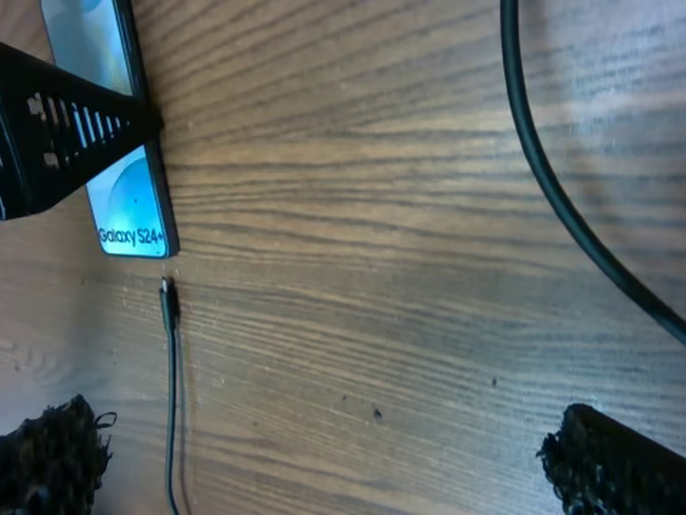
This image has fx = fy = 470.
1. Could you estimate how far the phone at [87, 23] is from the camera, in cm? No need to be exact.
25 cm
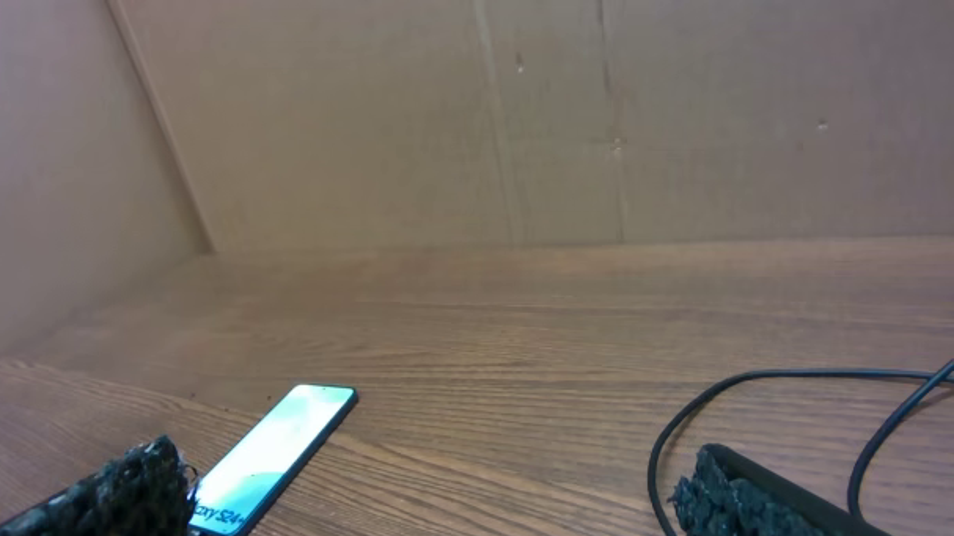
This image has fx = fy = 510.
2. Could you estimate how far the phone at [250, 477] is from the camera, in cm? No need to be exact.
39 cm
